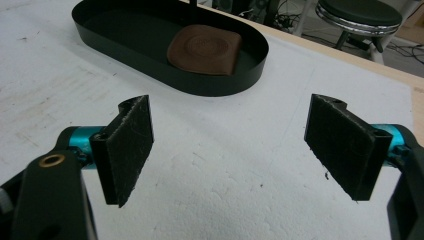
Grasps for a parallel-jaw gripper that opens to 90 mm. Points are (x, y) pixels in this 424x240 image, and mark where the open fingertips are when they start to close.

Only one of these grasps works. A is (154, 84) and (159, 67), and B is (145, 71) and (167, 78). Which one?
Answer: A

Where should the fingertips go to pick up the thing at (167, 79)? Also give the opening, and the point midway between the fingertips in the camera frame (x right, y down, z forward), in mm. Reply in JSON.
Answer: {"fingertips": [[107, 70], [150, 55]], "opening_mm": 57, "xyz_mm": [-103, -72, 273]}

